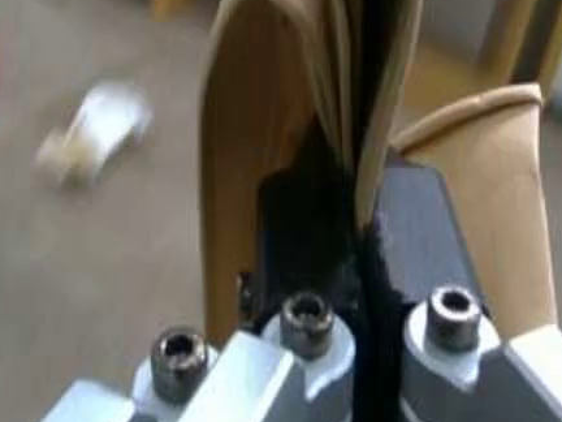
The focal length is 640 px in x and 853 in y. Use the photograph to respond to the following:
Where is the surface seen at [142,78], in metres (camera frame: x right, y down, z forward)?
(-0.209, -0.151, 0.953)

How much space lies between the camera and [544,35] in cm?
130.0

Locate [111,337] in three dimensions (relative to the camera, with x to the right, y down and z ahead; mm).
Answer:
(-129, 72, 488)

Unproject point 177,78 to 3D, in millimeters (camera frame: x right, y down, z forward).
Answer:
(-162, -157, 993)

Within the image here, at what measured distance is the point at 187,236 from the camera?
0.636 meters

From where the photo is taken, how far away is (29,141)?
2.317ft

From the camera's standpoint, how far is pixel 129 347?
0.486 metres

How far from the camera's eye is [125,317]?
0.512 metres

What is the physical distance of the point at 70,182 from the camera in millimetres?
662

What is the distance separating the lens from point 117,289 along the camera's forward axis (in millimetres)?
537

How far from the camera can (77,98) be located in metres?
0.828

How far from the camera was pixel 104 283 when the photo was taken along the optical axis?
54.0 cm
